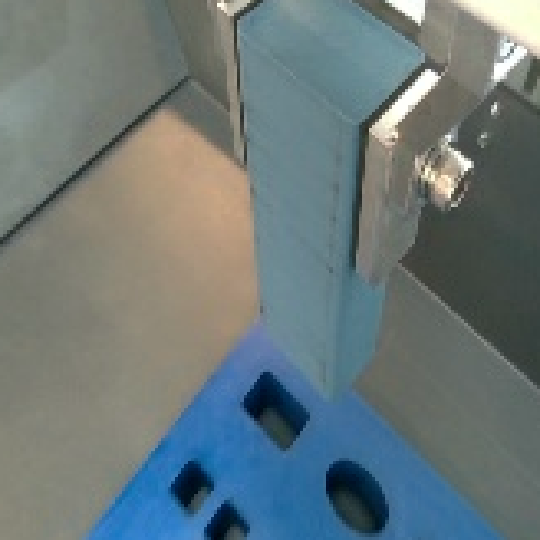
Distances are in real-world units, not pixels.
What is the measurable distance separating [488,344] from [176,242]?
28.8cm

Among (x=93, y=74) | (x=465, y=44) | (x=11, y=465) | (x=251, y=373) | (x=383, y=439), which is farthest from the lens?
(x=93, y=74)

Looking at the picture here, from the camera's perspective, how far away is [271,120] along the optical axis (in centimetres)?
13.3

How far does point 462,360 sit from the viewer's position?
0.423 m

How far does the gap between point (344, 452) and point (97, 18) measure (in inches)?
15.99

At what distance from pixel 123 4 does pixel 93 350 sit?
27.6cm

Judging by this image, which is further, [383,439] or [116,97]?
[116,97]

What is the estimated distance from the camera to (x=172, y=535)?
0.323 m

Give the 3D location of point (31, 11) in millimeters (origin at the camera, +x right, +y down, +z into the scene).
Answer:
(-225, -183, 499)

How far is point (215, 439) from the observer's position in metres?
0.349

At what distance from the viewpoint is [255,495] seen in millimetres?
331

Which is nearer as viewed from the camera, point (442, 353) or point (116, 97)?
point (442, 353)

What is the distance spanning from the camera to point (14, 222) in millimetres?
496

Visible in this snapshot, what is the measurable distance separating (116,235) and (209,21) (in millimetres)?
177

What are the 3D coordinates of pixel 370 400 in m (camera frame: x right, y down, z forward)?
(0.081, 0.079, 0.411)

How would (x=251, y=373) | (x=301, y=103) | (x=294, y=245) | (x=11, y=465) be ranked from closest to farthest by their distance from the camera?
(x=301, y=103) < (x=294, y=245) < (x=251, y=373) < (x=11, y=465)

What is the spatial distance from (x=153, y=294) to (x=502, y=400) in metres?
0.304

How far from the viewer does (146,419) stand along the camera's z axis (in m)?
0.410

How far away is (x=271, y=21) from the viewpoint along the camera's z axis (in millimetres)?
127

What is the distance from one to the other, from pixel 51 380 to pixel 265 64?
369 millimetres

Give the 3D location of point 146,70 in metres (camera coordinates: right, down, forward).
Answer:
(-0.131, -0.159, 0.558)

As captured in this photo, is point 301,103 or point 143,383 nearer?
point 301,103

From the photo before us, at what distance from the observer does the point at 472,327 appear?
43.5cm
